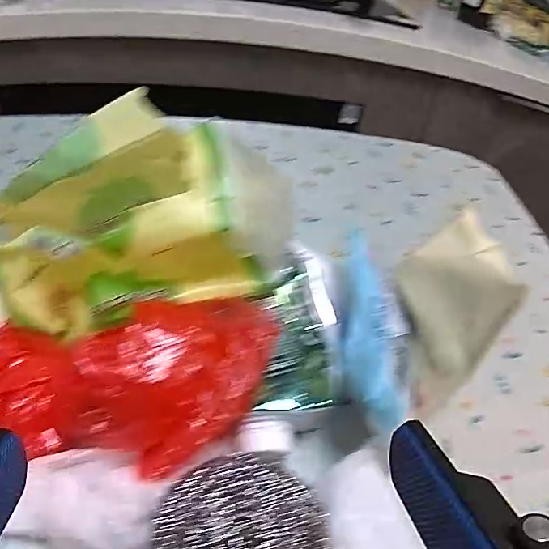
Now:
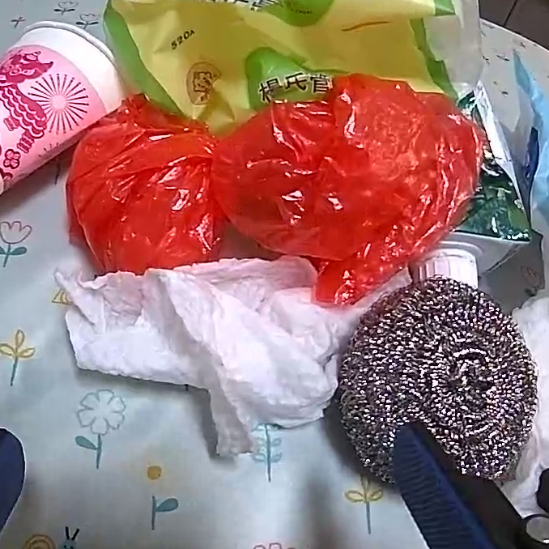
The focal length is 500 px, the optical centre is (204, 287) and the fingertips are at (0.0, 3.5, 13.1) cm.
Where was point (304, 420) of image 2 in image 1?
out of view
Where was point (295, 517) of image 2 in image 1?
out of view
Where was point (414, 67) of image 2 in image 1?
[229, 265]
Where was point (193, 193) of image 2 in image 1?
[41, 406]
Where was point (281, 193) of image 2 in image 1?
[99, 403]
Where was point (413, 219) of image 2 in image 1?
[202, 413]
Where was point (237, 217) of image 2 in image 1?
[78, 418]
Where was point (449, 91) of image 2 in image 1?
[261, 279]
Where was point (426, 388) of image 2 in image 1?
[205, 544]
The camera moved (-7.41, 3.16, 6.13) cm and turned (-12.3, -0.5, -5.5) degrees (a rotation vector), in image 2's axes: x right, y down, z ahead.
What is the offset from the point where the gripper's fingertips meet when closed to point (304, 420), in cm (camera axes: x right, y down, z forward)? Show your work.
Match in image 1: out of view, so can't triangulate
Depth by eye ≈ 16.4 cm
Right of the camera ≈ 3.4 cm
Down from the camera ≈ 4.5 cm
Offset = (right, down, depth) - fingertips = (3.4, 4.5, 16.4) - (0.0, 3.5, 13.1) = (3.4, 1.0, 3.3) cm
Is that point where the fingertips would close? no
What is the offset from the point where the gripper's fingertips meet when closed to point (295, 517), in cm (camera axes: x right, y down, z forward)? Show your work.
Match in image 1: out of view, so can't triangulate
Depth by eye ≈ 15.3 cm
Right of the camera ≈ 3.1 cm
Down from the camera ≈ 7.7 cm
Offset = (right, down, depth) - fingertips = (3.1, 7.7, 15.3) - (0.0, 3.5, 13.1) = (3.1, 4.2, 2.2) cm
Is that point where the fingertips would close? no
